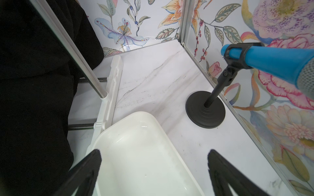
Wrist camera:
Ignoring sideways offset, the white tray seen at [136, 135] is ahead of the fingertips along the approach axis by 0.166 m.
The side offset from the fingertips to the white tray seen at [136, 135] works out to 0.051 m to the left.
